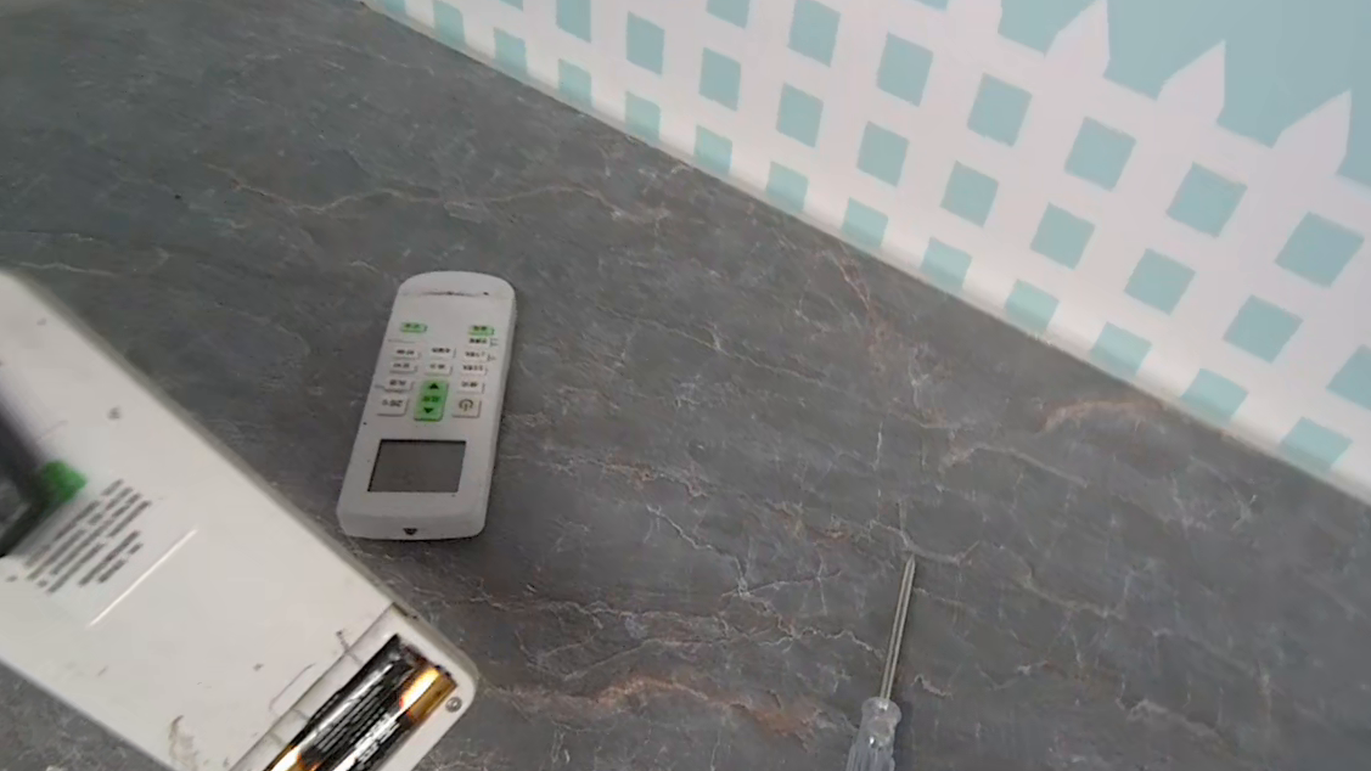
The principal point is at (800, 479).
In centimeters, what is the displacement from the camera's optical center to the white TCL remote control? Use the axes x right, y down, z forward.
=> (-15.4, 0.7, 33.8)
